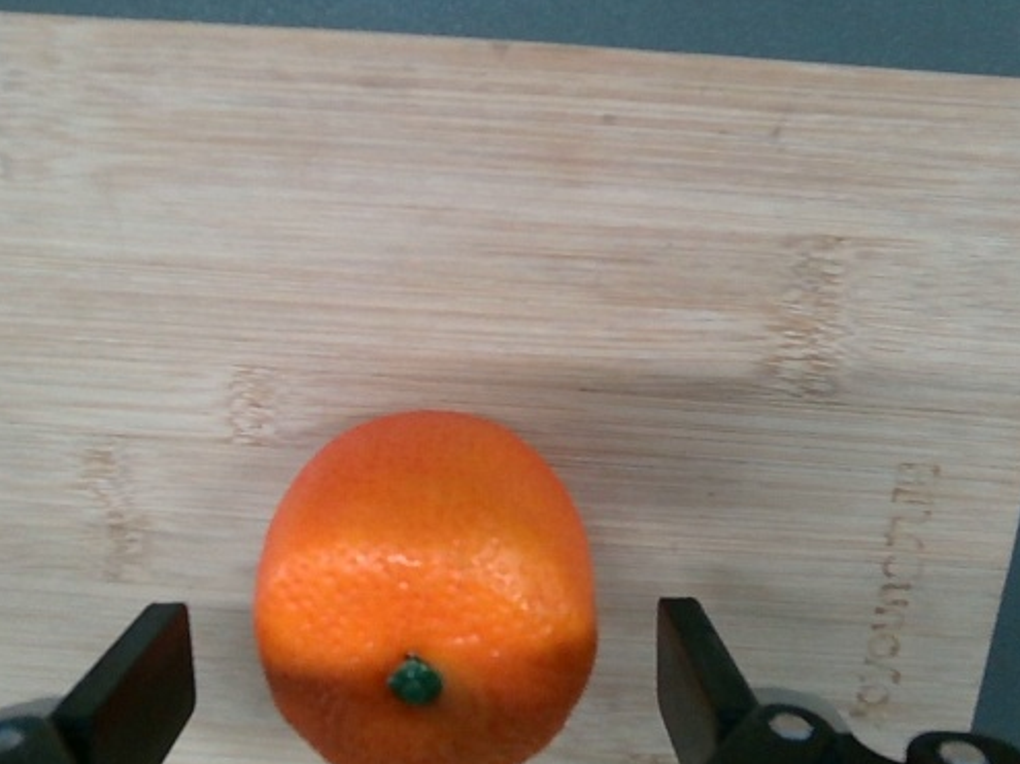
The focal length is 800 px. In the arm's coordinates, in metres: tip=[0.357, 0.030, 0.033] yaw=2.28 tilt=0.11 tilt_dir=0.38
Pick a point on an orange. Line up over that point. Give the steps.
Orange: at (427, 602)
Where the gripper would land: (427, 652)
Offset right in the picture: about 0.004 m
Offset up in the picture: about 0.027 m
Picture right, in the arm's axes = (cos(yaw), sin(yaw)) = (cos(2.28), sin(2.28)) = (-0.651, 0.759)
Picture up, in the arm's axes = (-sin(yaw), cos(yaw)) = (-0.759, -0.651)
Move = offset right * picture right + offset up * picture up = 0.004 * (-0.651, 0.759) + 0.027 * (-0.759, -0.651) = (-0.023, -0.015) m
Goal = tip + move = (0.357, 0.030) + (-0.023, -0.015) = (0.334, 0.015) m
Length of the move = sqrt((-0.023)^2 + (-0.015)^2) = 0.027 m
Lined up already (within 0.02 m)? 0.027 >= 0.02, so no
